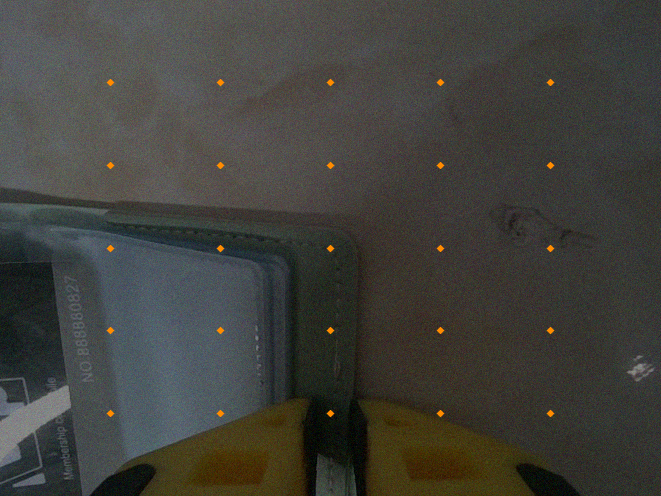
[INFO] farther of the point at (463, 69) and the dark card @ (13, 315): The dark card @ (13, 315).
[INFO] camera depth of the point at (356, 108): 3 inches.
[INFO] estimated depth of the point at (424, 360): 3 inches.
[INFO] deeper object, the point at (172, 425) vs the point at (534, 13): The point at (172, 425).
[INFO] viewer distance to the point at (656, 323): 3 inches.
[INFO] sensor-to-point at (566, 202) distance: 3 inches.
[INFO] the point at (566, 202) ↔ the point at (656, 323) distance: 1 inch.
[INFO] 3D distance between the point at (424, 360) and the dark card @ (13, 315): 4 inches.
